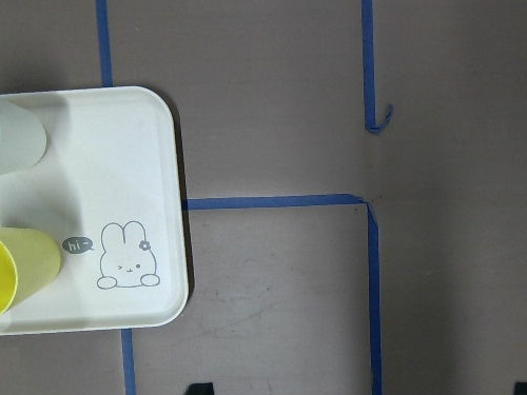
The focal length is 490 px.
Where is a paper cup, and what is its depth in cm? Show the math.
Position in the image: (17, 131)
Edge pixels: (18, 106), (18, 170)
Size in pixels = 170 - 106 = 64 px
True size ~ 5.4 cm
Depth = focal length * true size / size in pixels = 490 * 5.4 / 64 = 41.3 cm
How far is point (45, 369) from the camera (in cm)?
47.5
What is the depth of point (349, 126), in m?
0.453
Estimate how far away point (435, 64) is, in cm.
44.7
